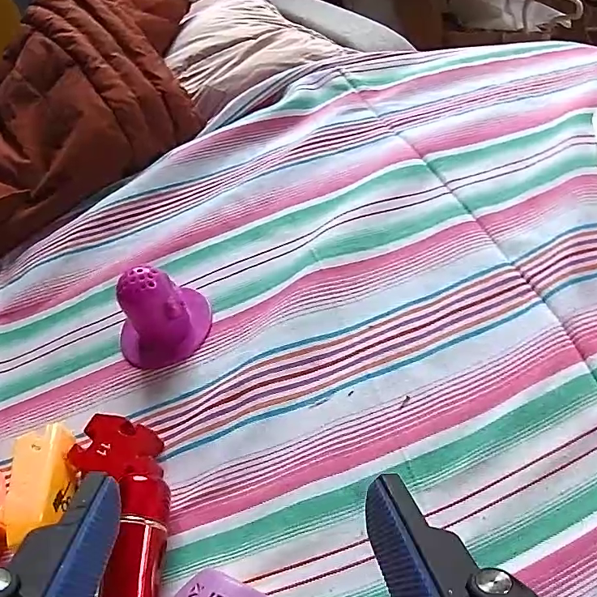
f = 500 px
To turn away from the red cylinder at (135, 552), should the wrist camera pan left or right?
right
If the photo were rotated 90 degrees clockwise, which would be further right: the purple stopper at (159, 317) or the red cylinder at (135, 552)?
the purple stopper
